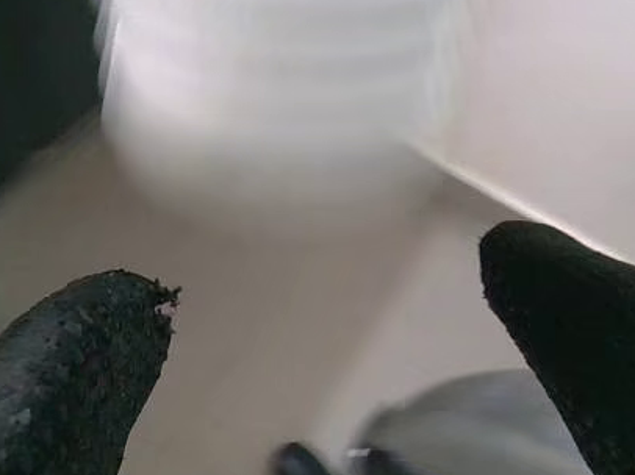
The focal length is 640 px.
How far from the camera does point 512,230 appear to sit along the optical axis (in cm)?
10.2

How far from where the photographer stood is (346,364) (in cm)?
91.7

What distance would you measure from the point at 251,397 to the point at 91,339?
32.36 inches

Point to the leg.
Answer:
[493,444]

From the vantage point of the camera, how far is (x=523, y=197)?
104.8 centimetres

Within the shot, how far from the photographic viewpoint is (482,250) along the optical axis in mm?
108

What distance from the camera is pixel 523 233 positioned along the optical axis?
3.89 inches

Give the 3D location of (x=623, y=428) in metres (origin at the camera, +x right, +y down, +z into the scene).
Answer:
(0.035, 0.022, 0.072)

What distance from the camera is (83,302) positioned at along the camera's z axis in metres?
0.08

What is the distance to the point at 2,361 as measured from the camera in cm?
6.8

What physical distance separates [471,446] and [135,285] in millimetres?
339

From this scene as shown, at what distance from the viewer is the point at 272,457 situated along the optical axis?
833 millimetres

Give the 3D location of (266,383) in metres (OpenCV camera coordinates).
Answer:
(-0.070, 0.203, 0.882)
